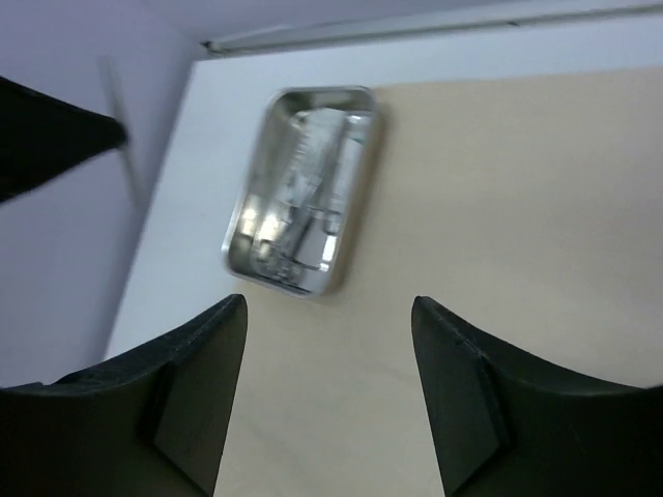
<question>Find the distance between point (407, 231) and the camera.
a. 60.6 centimeters
b. 42.5 centimeters</question>
<answer>b.</answer>
<question>Find the distance between point (386, 419) and the camera.
a. 23.1 centimeters
b. 67.9 centimeters
c. 116.6 centimeters
d. 39.6 centimeters</question>
<answer>d.</answer>
<question>Find the distance between point (227, 321) and the camera.
a. 13.1 centimeters
b. 22.9 centimeters</question>
<answer>a.</answer>
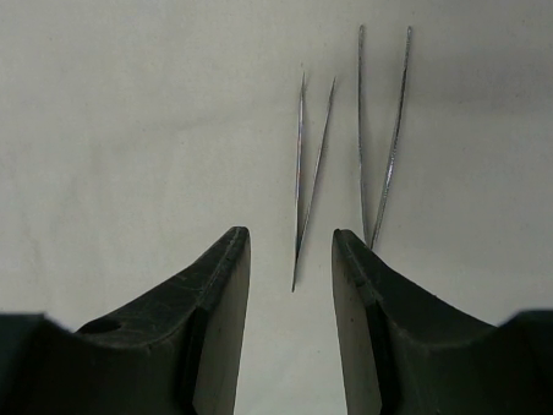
<question>Find the distance between point (23, 252) and the camera.
a. 12.6 centimeters
b. 43.9 centimeters
c. 19.1 centimeters
d. 28.9 centimeters</question>
<answer>d.</answer>
<question>Find the distance between point (356, 278) and the camera.
a. 5.9 centimeters
b. 29.6 centimeters
c. 10.1 centimeters
d. 17.3 centimeters</question>
<answer>c.</answer>
<question>Find the distance between point (527, 271) and the camera.
a. 5.7 centimeters
b. 49.5 centimeters
c. 11.8 centimeters
d. 24.1 centimeters</question>
<answer>d.</answer>
